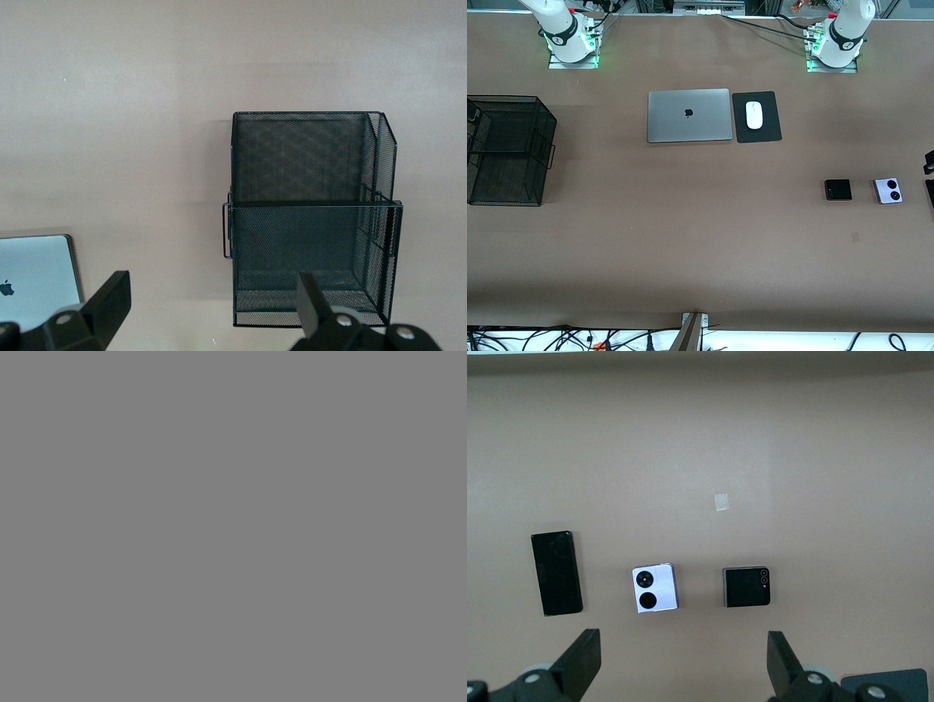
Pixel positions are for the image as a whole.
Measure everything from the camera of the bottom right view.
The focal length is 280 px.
(1) Horizontal alignment with the flip phone at pixel (746, 586) requires moving which way, left or right? Reply in plain English.
Solution: right
(2) How far must you still advance to be level with the slab at pixel (557, 572)? In millimeters, please. Reply in plain English.
Solution: Still 357 mm.
(3) how much left or right till im lined up with the lavender phone at pixel (655, 588)
In millimeters, please. Reply in plain English.
Solution: Around 77 mm to the left.
(4) How much left-right adjustment before the fingers are lined up with the slab at pixel (557, 572)? In millimeters, please. Reply in plain English.
Solution: For the slab at pixel (557, 572): 262 mm to the left.
(5) I'd like the distance from the camera to the lavender phone at pixel (655, 588). In millimeters, please. Reply in plain English.
Solution: Estimated at 518 mm.
